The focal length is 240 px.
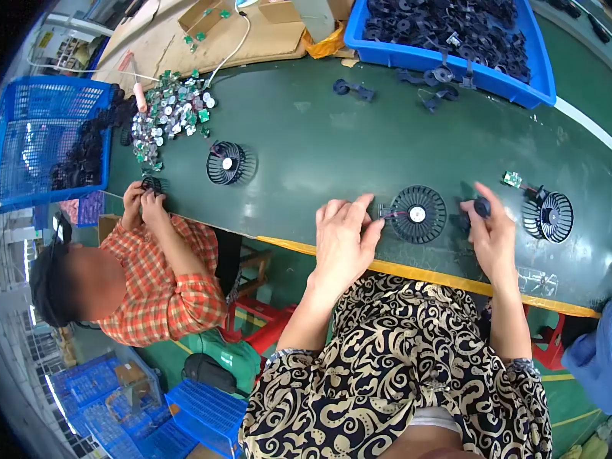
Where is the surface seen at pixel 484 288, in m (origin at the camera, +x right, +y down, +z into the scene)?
(0.306, 0.100, 0.311)

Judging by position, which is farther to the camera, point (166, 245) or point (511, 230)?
point (166, 245)

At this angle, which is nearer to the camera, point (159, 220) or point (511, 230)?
point (511, 230)

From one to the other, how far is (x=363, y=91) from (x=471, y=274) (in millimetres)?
360

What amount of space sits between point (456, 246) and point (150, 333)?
2.165 feet

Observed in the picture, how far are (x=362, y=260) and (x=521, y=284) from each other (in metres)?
0.308

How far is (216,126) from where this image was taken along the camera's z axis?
46.8cm

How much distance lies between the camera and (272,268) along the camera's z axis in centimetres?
126.3

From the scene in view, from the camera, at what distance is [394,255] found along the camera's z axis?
36.3 centimetres

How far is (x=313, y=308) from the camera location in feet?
1.049

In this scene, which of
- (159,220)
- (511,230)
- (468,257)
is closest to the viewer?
(511,230)

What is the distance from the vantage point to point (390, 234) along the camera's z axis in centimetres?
36.3

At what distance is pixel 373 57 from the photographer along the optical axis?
12.33 inches

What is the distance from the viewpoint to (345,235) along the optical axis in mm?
293

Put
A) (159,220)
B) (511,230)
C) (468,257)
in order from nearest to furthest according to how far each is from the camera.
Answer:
(511,230) < (468,257) < (159,220)

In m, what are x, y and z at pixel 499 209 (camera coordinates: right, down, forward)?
(0.259, -0.031, 0.238)

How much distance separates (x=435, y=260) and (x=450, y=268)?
0.103 feet

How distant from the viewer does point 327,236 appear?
31.0 centimetres

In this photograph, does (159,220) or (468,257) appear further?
(159,220)

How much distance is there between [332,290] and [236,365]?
693 mm

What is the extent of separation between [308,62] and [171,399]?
2037 millimetres

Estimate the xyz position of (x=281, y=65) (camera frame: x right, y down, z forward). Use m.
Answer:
(-0.059, -0.339, 0.401)

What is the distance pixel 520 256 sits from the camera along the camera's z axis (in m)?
0.280
